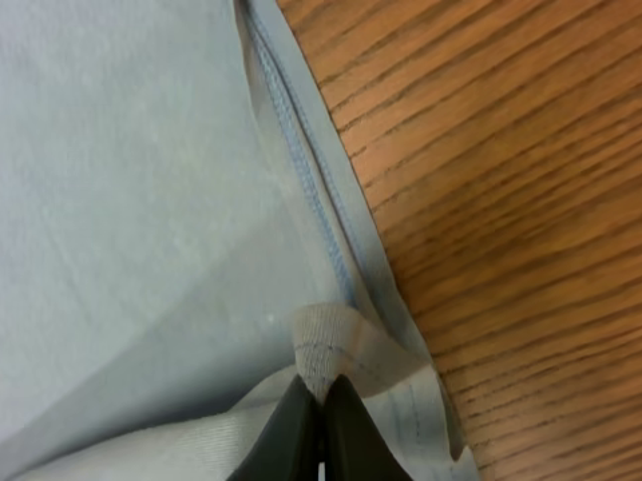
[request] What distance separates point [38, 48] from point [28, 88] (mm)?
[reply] The distance from point [38, 48] to point [28, 88] is 17 mm.
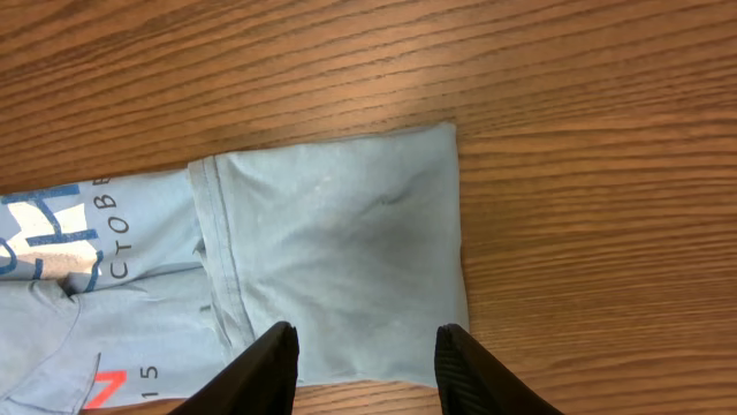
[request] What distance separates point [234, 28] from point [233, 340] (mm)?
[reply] The distance from point [234, 28] to point [233, 340] is 221 mm.
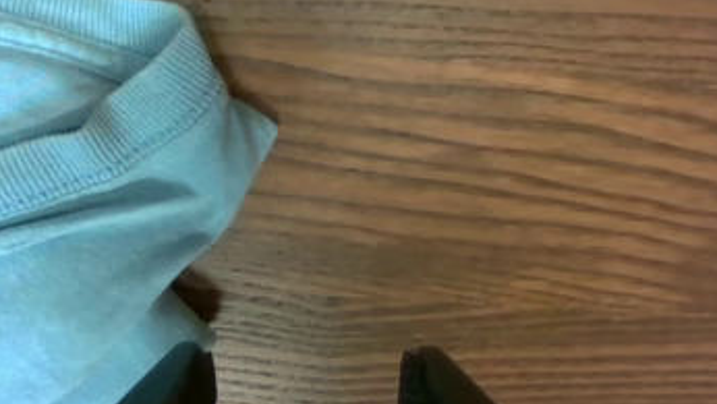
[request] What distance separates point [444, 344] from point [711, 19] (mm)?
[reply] The distance from point [444, 344] to point [711, 19] is 124 mm.
